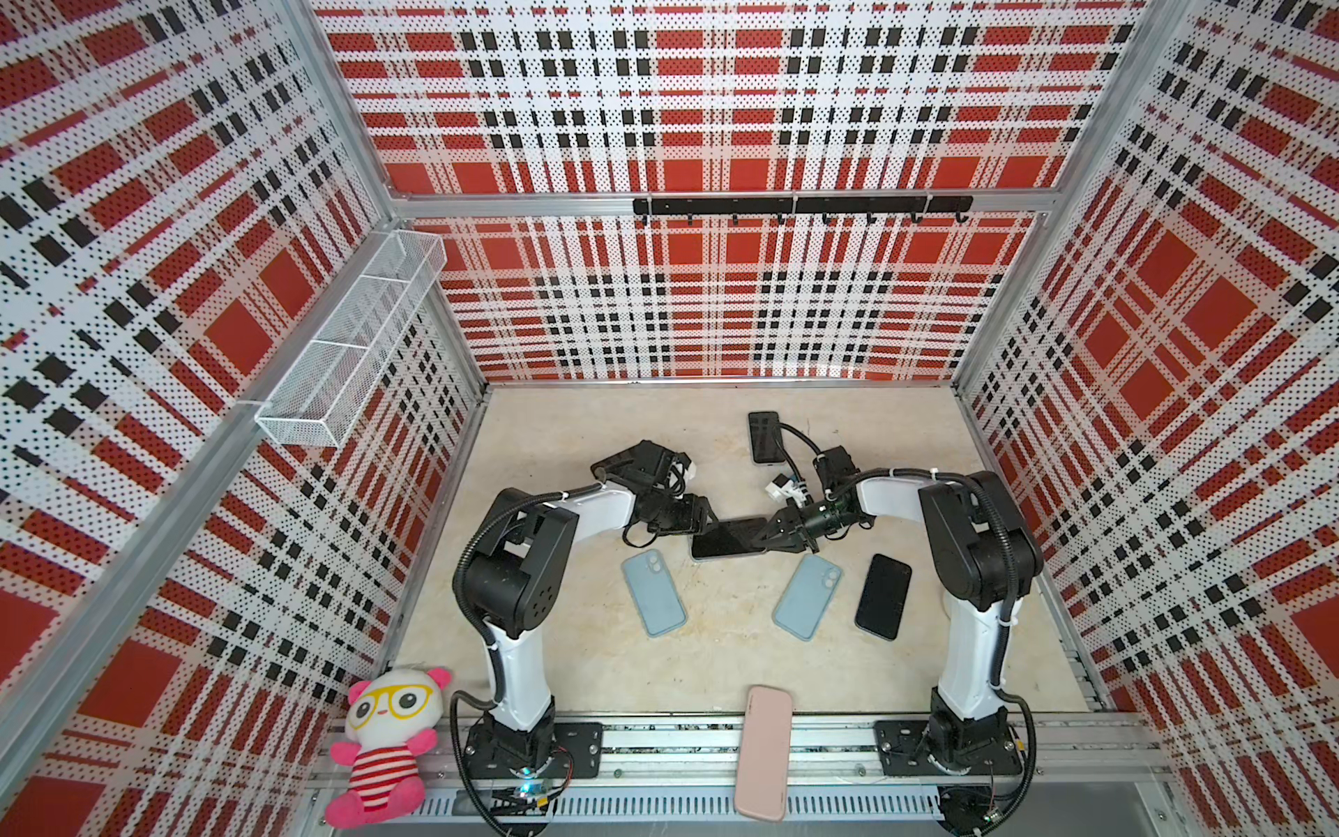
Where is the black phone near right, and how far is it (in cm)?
(883, 597), 89.8 cm
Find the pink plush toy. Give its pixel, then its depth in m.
(392, 716), 0.719 m
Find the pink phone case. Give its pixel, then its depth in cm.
(764, 755), 72.9 cm
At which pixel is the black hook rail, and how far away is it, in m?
(733, 206), 0.883 m
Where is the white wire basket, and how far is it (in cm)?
(318, 402), 69.4 cm
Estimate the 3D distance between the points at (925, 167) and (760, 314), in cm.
41.3
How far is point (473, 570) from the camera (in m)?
0.521
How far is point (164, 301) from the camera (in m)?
0.545
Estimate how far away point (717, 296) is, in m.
1.104
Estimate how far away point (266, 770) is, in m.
0.663
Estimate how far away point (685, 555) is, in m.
0.955
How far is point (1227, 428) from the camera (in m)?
0.648
